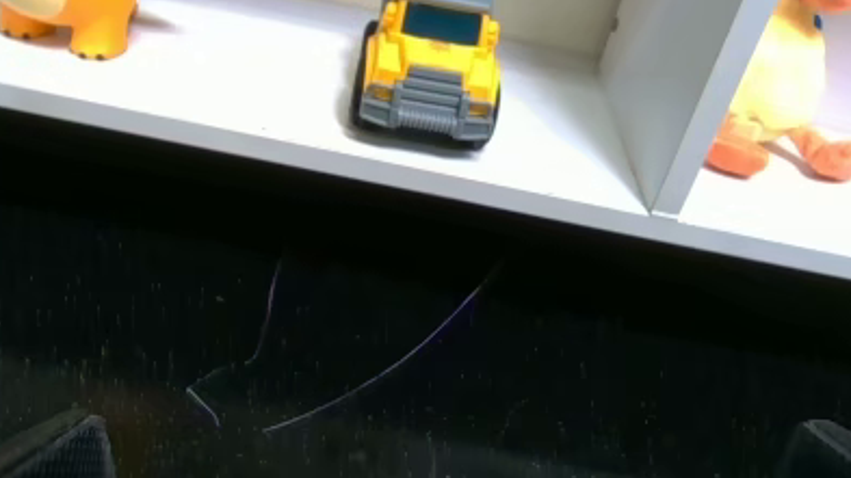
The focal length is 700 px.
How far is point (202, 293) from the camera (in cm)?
35.1
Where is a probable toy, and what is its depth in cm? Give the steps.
Location: (425, 94)
Opposite edges: (369, 27), (495, 52)
Size in the image = √((495 − 369)² + (52 − 27)²) = 128 px
Real size ≈ 5.6 cm
Distance from the camera = focal length × real size ÷ size in the image = 700 × 5.6 ÷ 128 = 30.6 cm
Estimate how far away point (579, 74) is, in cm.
42.4
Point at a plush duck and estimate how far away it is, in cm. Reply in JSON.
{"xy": [776, 100], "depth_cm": 35.4}
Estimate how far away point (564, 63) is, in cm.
43.3
